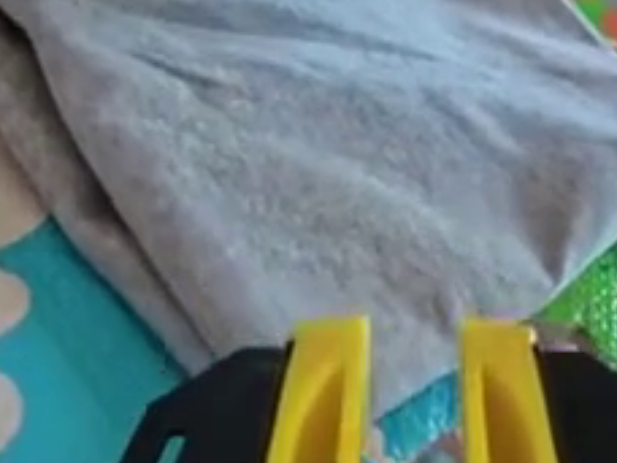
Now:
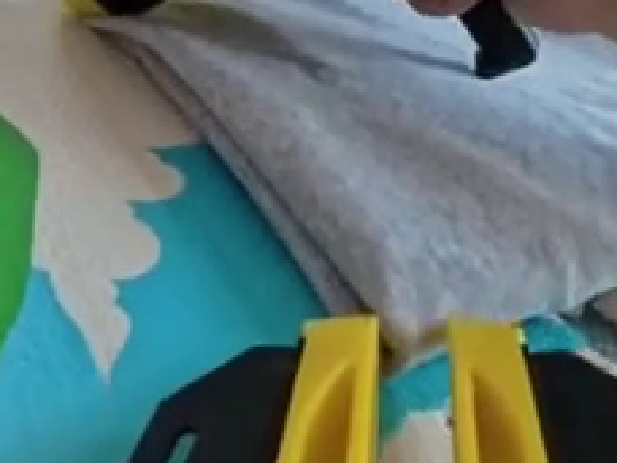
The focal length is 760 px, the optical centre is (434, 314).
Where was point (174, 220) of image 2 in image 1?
[30, 349]
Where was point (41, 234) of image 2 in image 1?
out of view
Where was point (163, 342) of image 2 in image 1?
out of view
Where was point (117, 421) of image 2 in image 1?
out of view
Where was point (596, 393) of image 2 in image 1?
on the gripper
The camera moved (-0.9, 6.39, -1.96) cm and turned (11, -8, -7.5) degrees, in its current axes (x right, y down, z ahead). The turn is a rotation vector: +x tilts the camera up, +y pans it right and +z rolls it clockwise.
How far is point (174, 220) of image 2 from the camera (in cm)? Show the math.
Match in image 1: (30, 349)
Lens distortion: too large to triangulate
Estimated depth: about 21.9 cm
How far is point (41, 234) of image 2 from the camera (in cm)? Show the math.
Match in image 1: out of view, so can't triangulate
Estimated depth: about 19.3 cm
